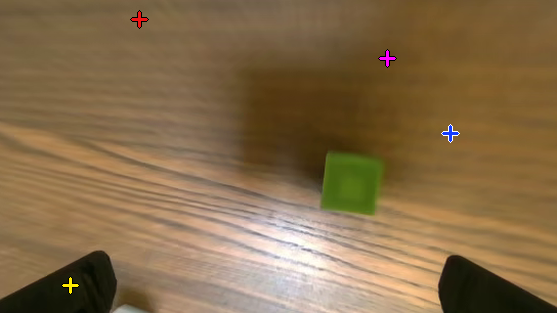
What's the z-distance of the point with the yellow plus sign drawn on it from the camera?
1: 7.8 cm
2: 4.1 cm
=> 1
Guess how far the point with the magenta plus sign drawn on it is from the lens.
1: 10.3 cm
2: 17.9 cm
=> 2
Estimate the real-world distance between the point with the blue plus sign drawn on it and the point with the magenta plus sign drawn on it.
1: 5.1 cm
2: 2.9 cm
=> 1
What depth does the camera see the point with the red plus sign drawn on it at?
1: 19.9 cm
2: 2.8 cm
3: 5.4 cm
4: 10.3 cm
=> 1
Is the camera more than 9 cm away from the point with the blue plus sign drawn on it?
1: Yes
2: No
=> 1
